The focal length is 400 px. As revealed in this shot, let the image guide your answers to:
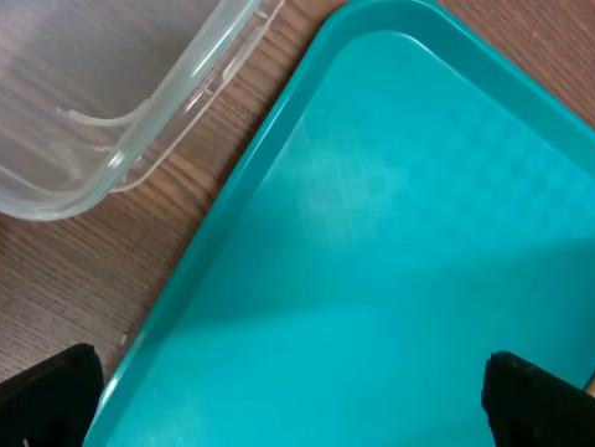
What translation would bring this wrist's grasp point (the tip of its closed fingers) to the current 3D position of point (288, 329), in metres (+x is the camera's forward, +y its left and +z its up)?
(0.135, 0.004, -0.027)

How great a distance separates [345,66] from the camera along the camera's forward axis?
213 mm

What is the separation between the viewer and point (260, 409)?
235mm

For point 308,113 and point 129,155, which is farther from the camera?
point 308,113

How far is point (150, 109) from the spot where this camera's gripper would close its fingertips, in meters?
0.075

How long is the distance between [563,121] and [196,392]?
260 millimetres

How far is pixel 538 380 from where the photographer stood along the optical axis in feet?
0.253

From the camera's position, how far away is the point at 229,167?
0.697 ft

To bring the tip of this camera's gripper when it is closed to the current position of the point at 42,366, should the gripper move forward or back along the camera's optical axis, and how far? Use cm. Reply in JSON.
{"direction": "back", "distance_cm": 1.7}

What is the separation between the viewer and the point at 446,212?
237 mm

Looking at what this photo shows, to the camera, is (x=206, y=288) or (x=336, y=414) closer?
(x=206, y=288)

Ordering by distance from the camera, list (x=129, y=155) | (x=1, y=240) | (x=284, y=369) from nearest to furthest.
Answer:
(x=129, y=155) < (x=1, y=240) < (x=284, y=369)

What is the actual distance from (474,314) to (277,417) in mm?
136

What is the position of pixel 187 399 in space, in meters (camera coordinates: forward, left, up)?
(0.226, 0.062, -0.099)

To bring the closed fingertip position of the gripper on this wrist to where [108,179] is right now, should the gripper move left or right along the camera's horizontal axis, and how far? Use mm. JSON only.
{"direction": "left", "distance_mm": 48}

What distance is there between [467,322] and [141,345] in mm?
193

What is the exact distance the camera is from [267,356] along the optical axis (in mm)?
231

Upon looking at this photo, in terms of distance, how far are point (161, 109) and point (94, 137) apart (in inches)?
4.36

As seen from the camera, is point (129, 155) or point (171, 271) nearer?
point (129, 155)

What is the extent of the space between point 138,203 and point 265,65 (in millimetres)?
97

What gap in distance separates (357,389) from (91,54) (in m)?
0.233

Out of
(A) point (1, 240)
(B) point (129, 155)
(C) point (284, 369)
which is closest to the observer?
(B) point (129, 155)

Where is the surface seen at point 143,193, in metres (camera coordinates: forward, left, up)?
(0.206, 0.079, 0.016)

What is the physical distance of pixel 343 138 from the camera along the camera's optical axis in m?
0.219

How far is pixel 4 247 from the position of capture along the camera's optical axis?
0.198 meters

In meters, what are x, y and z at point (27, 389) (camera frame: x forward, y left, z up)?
(0.070, 0.047, -0.029)

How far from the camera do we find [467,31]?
0.210 meters
